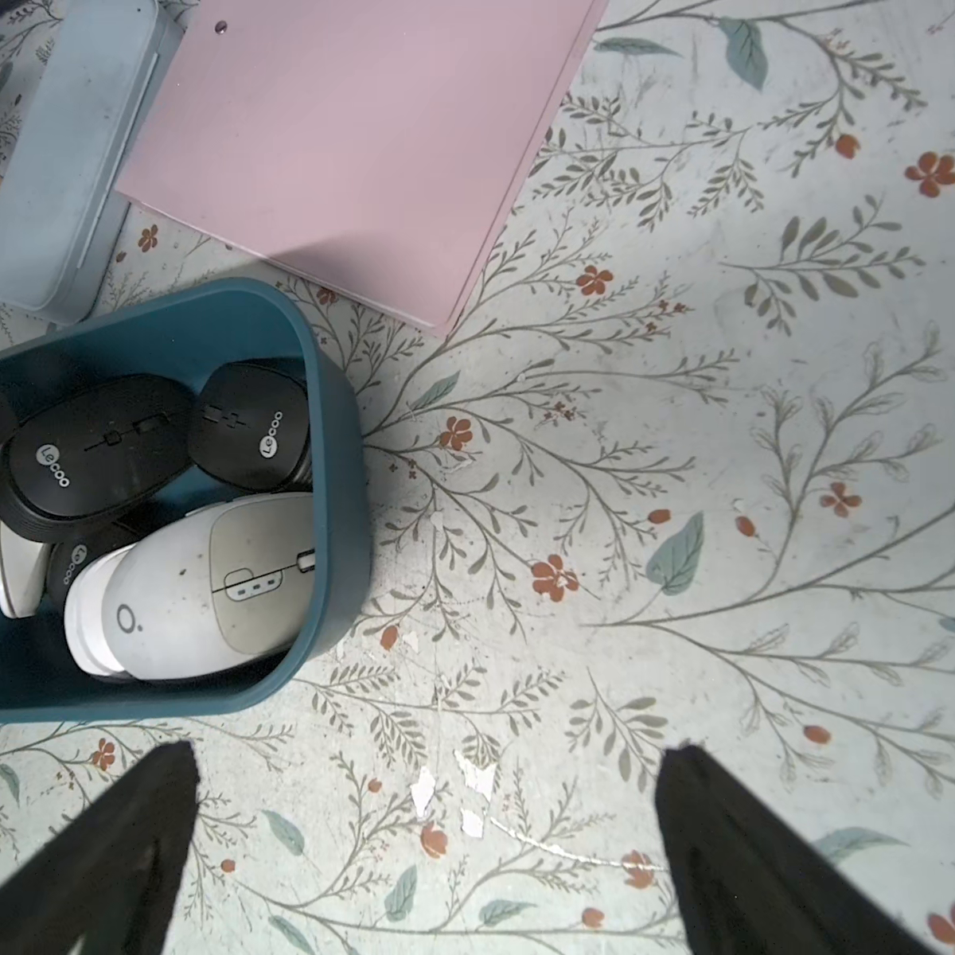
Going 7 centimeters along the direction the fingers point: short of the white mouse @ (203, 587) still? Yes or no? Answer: yes
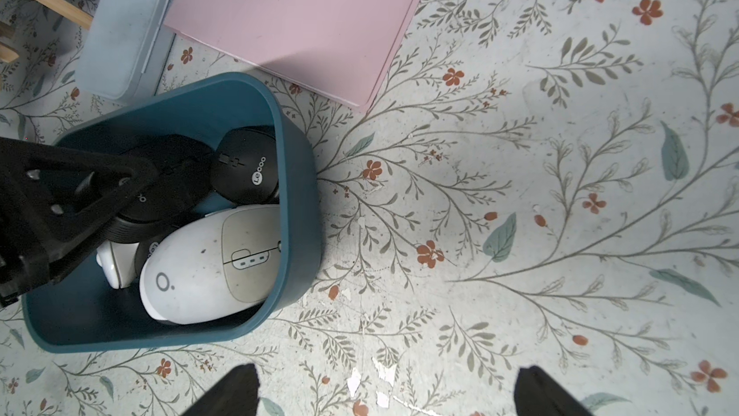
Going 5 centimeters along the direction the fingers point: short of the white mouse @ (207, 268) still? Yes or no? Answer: yes
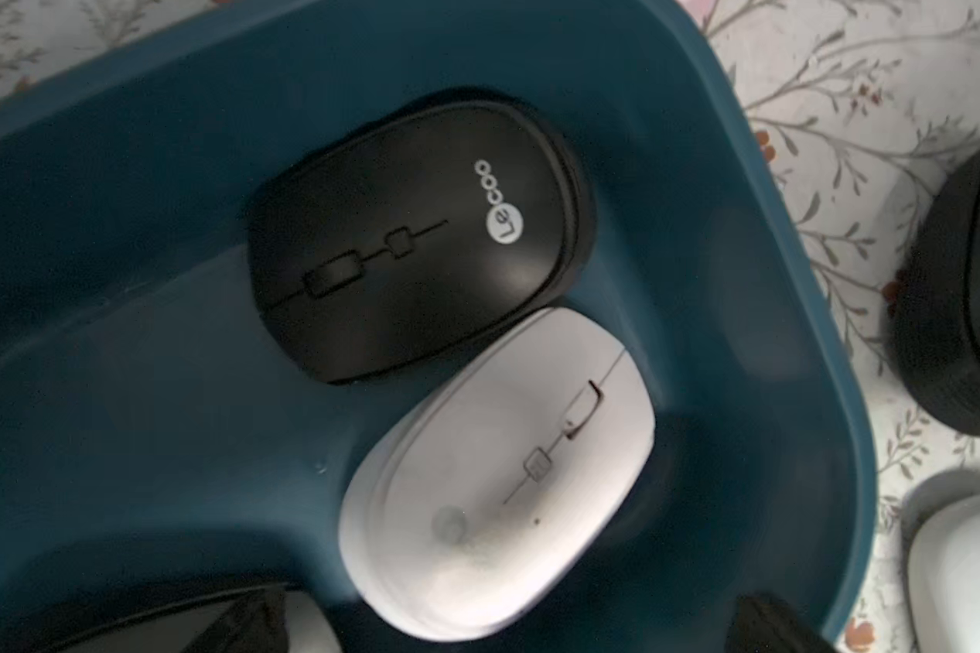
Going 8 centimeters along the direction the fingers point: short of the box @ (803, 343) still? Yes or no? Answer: no
